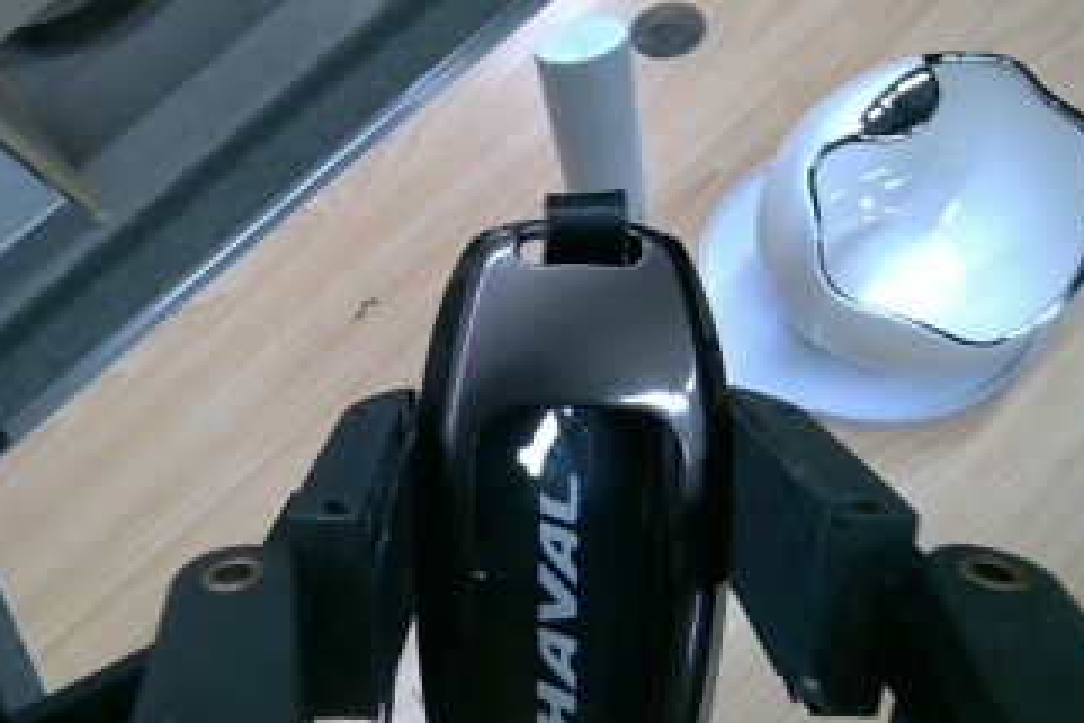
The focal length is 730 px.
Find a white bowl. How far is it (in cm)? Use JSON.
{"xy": [937, 187], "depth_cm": 35.4}
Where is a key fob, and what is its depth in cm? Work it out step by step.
Pixel: (575, 444)
Opposite edges: (417, 506), (727, 506)
Apparent span = 727 - 417 = 310 px
Physical span ≈ 4.0 cm
Distance = focal length * physical span / apparent span = 730 * 4.0 / 310 = 9.4 cm
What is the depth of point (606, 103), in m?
0.15
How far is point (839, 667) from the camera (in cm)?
7.5
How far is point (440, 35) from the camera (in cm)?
134.9
